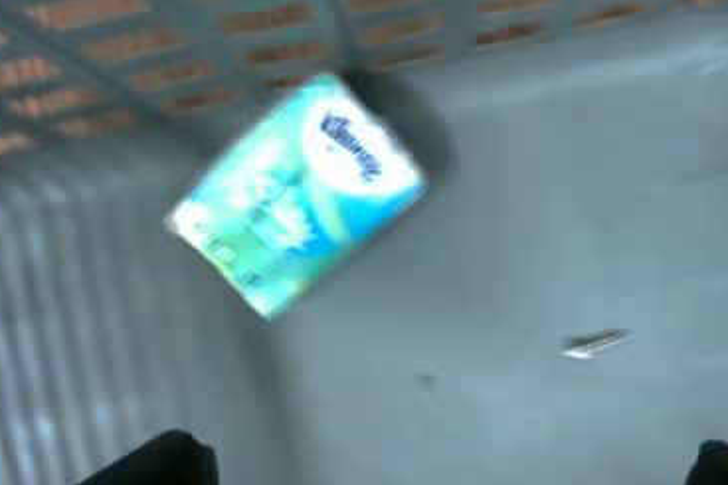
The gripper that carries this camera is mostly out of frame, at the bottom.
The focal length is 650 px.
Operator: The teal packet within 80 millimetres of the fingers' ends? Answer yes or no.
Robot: no
